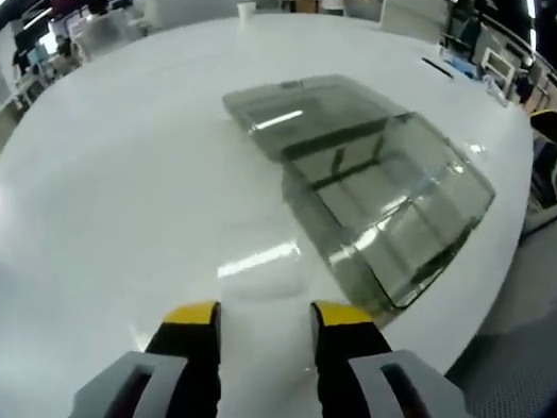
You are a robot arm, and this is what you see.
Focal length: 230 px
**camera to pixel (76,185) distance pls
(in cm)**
Maybe 18cm.

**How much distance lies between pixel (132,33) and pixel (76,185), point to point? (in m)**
The distance is about 1.98m.

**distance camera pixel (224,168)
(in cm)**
19cm.

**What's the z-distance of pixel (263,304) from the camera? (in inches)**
About 5in.

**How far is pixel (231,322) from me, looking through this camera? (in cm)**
I'd estimate 13cm.

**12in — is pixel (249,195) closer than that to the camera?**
yes

